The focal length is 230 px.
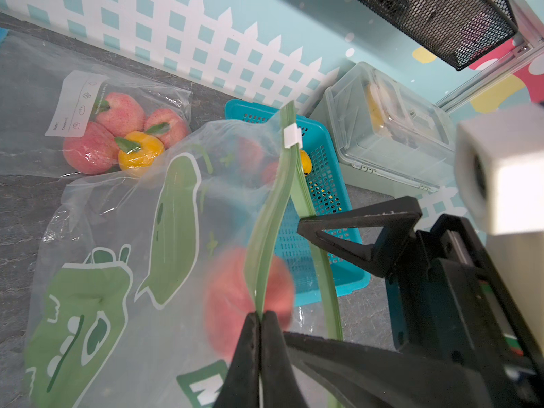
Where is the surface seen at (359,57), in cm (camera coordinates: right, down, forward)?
(22.2, -35.2, 59.1)

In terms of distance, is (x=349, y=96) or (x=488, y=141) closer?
(x=488, y=141)

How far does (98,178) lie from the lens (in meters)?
0.337

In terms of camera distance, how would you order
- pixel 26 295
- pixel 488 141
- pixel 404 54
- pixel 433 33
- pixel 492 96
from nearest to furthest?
pixel 488 141
pixel 26 295
pixel 433 33
pixel 404 54
pixel 492 96

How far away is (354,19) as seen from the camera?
1.663 ft

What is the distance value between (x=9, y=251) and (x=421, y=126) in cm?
78.6

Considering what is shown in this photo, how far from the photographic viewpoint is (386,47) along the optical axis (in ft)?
1.893

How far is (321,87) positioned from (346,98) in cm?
12.4

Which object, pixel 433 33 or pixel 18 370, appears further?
pixel 433 33

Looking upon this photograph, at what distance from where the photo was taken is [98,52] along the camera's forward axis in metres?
0.436

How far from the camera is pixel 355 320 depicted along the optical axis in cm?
52.2

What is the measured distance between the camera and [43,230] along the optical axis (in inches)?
11.86

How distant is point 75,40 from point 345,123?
0.591 meters

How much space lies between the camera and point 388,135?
1.652ft

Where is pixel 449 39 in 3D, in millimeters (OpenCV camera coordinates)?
(286, -248, 378)

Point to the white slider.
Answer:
(293, 136)

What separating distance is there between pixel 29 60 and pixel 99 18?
0.496 ft

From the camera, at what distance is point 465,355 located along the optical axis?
106 millimetres
